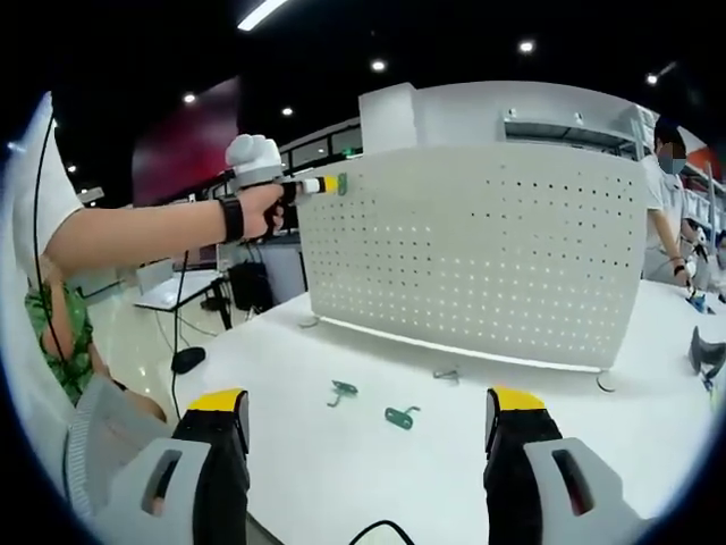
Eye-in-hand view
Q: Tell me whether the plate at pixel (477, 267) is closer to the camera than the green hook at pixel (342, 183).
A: Yes
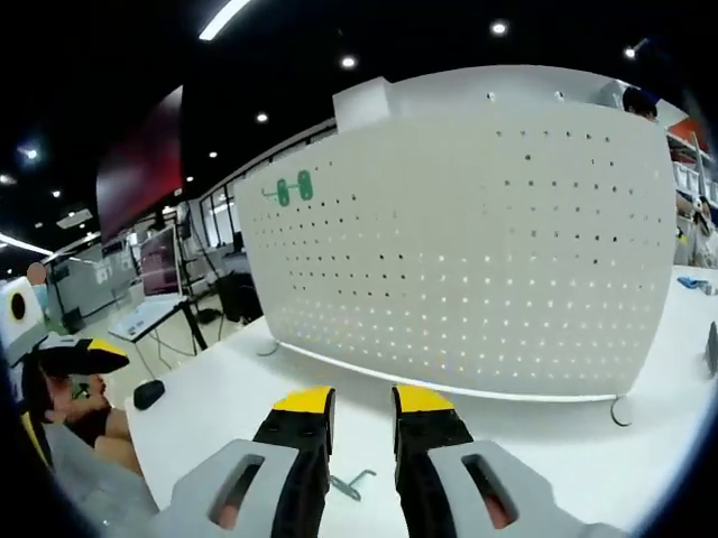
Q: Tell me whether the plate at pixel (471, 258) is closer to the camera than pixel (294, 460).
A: No
